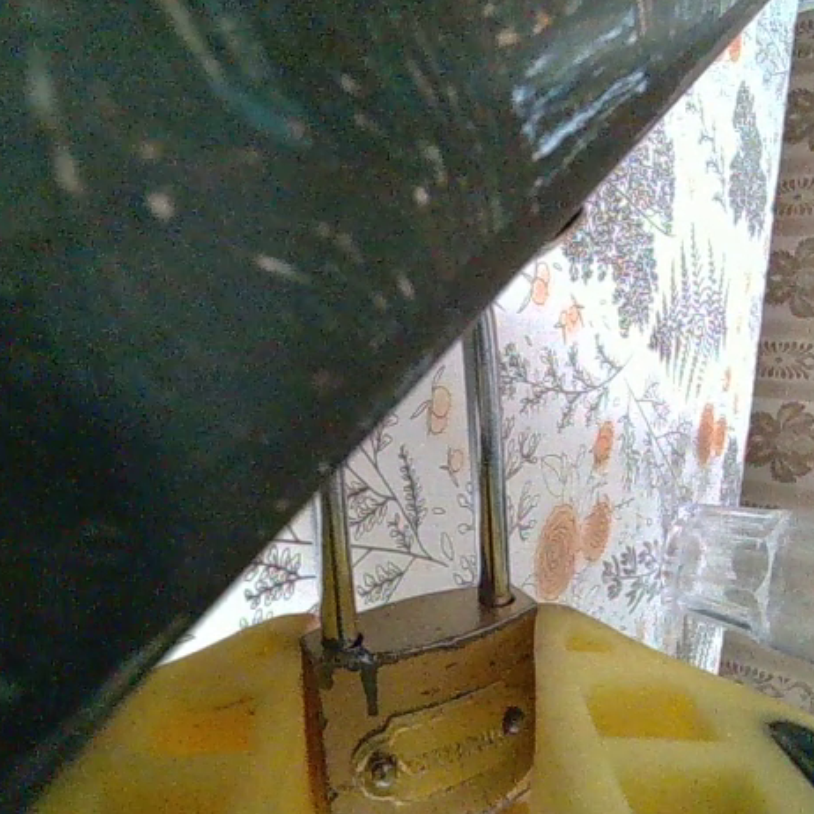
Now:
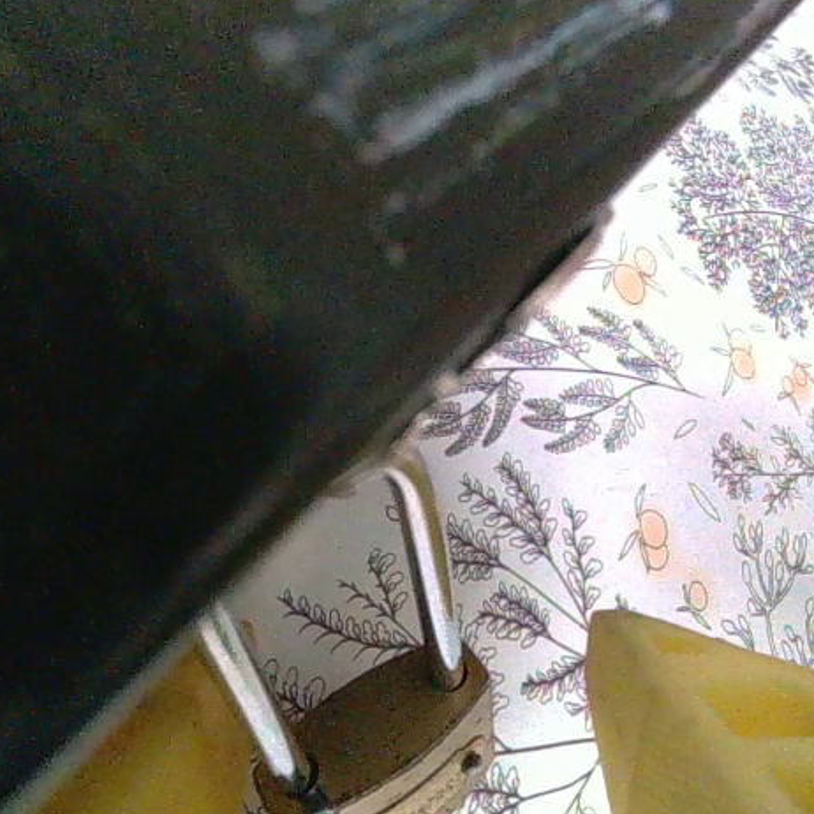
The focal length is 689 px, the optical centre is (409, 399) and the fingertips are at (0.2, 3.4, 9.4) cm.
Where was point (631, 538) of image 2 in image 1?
[423, 405]
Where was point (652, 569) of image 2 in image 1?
[432, 433]
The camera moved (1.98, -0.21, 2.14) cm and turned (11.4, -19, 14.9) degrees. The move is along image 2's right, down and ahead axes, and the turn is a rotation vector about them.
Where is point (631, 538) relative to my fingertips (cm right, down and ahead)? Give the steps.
In image 1: (423, 405)
Lens distortion: small
Without the rotation = (423, 405) rotated by (-11.4, 19, -14.9) degrees = (683, 513)
Shift in x = 683 - 631 = 52 px
Pixels from centre = 683 - 409 = 274 px
Depth = (focal length * move right - pixels from centre * move ahead) / shift = (689 * 1.98 - 274 * 2.14) / 52 = (1364.22 - 586.36) / 52 = 777.86 / 52 = 15.0 cm
Right of the camera = (x - centre x) * depth / focal length = (631 - 409) * 15.0 / 689 = 4.8 cm
Down from the camera = (y - centre y) * depth / focal length = (538 - 399) * 15.0 / 689 = 3.0 cm
Offset = (right, down, depth) - fingertips = (4.8, 3.0, 15.0) - (0.2, 3.4, 9.4) = (4.6, -0.4, 5.6) cm
Is that point where the fingertips would close? no
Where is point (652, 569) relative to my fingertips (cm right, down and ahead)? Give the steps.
In image 1: (432, 433)
Lens distortion: small
Without the rotation = (432, 433) rotated by (-11.4, 19, -14.9) degrees = (703, 541)
Shift in x = 703 - 652 = 51 px
Pixels from centre = 703 - 409 = 294 px
Depth = (focal length * move right - pixels from centre * move ahead) / shift = (689 * 1.98 - 294 * 2.14) / 51 = (1364.22 - 629.16) / 51 = 735.06 / 51 = 14.4 cm
Right of the camera = (x - centre x) * depth / focal length = (652 - 409) * 14.4 / 689 = 5.1 cm
Down from the camera = (y - centre y) * depth / focal length = (569 - 399) * 14.4 / 689 = 3.6 cm
Offset = (right, down, depth) - fingertips = (5.1, 3.6, 14.4) - (0.2, 3.4, 9.4) = (4.9, 0.2, 5.0) cm
Is that point where the fingertips would close? no
